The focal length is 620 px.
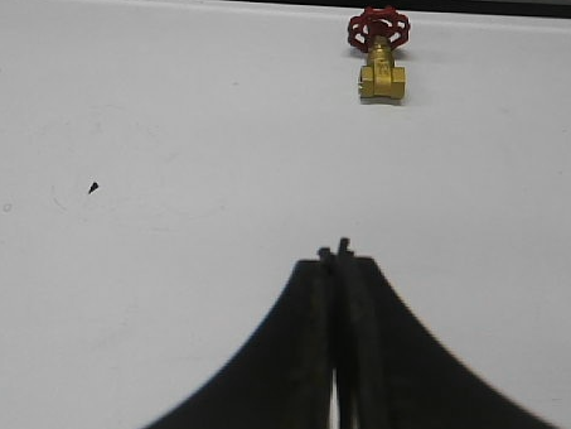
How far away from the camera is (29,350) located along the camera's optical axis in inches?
13.75

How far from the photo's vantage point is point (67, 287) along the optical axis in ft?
1.23

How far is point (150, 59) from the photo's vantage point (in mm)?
506

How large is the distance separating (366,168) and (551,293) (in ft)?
0.48

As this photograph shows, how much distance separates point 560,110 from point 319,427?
47.3 centimetres

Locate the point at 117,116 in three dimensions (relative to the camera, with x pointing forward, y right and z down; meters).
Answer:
(0.464, -0.124, -0.073)

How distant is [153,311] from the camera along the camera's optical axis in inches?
14.34

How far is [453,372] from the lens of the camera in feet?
0.27

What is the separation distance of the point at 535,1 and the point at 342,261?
1.714 feet

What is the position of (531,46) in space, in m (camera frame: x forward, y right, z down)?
(0.531, 0.220, -0.150)

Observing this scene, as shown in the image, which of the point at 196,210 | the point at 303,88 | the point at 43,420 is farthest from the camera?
the point at 303,88

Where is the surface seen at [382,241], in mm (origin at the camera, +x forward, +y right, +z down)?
(397, 62, 17)

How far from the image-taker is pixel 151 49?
1.687 feet

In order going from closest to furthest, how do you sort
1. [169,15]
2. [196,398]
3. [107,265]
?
[196,398] → [107,265] → [169,15]

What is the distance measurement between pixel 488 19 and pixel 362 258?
497mm

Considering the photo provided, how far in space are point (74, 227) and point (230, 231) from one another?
0.10 metres

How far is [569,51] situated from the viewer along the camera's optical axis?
0.53 metres

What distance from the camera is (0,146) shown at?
17.43 inches

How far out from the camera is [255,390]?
0.254 ft

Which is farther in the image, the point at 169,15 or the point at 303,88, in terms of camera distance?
the point at 169,15

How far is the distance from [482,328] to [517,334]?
0.02 m

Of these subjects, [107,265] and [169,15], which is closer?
[107,265]

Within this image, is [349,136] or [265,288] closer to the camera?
[265,288]
